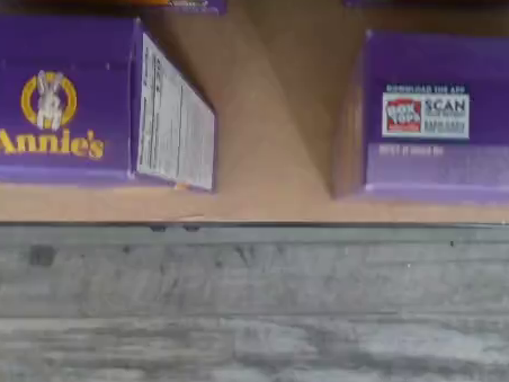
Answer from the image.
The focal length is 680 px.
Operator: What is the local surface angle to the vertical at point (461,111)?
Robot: 88 deg
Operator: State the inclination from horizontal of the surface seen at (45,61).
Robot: 5 deg
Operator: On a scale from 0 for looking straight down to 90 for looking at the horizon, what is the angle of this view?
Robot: 4 deg
